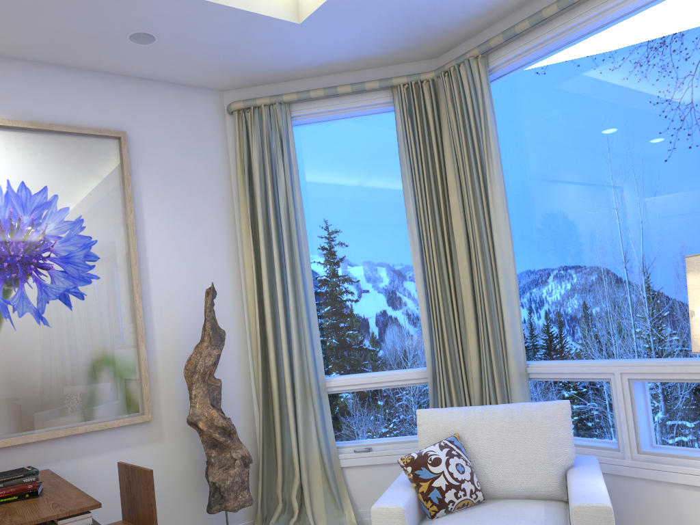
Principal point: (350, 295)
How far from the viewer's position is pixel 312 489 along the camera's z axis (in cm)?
322

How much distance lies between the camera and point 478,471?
2.41 meters

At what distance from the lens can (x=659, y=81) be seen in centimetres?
245

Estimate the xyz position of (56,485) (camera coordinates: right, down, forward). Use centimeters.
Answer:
(-115, 74, 236)

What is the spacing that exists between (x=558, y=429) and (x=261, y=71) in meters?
2.33

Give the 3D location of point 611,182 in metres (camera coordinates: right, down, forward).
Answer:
(1.14, -0.49, 2.64)

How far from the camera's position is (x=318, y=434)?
324 centimetres

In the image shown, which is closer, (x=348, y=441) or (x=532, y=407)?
(x=532, y=407)

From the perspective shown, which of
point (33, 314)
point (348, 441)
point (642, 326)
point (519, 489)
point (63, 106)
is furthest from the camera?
point (348, 441)

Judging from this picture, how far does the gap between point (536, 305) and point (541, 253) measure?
0.83ft

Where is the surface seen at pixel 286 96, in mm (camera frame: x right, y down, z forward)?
(-351, -1092, 3322)

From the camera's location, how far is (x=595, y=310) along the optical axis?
8.96ft

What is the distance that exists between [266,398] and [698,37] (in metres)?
2.59

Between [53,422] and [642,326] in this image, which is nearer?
[642,326]

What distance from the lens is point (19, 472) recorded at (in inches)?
87.0

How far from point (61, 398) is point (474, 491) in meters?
1.88

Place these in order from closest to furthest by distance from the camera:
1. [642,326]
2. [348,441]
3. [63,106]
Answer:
[642,326], [63,106], [348,441]

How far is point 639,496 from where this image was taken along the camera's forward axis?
99.7 inches

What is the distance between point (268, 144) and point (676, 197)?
204cm

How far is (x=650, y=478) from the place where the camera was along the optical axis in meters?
2.48

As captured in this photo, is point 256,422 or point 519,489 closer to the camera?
point 519,489

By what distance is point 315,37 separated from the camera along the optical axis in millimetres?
2937

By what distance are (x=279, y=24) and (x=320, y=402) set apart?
6.21ft
